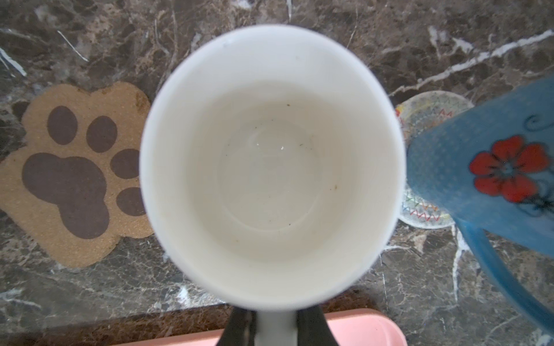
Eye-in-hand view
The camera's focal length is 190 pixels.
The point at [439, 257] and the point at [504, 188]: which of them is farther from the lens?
The point at [439, 257] is further.
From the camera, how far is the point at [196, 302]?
Looks like 15.0 centimeters.
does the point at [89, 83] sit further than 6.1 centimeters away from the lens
Yes.
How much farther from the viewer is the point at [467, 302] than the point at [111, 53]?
By about 2.8 centimeters.
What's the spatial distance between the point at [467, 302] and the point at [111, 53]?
Around 35.0 centimeters, point to point.
